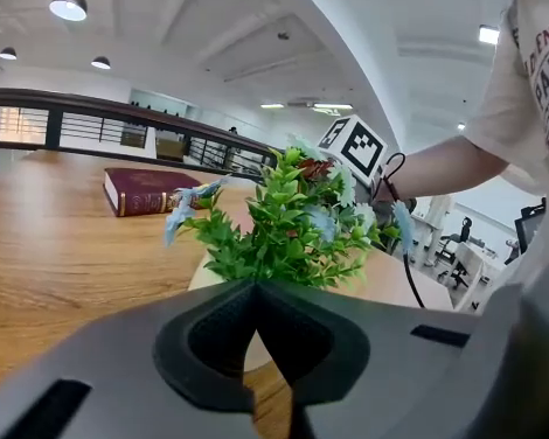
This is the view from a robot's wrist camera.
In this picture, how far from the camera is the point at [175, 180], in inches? Roughly 14.6 inches.
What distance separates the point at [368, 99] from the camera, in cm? Roughly 189.1 centimeters.
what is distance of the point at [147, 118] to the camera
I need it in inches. Roughly 21.3 inches.
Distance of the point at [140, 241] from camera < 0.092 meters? No.
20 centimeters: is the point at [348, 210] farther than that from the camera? No.
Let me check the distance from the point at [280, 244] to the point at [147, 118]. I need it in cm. Roughly 79.4 centimeters.
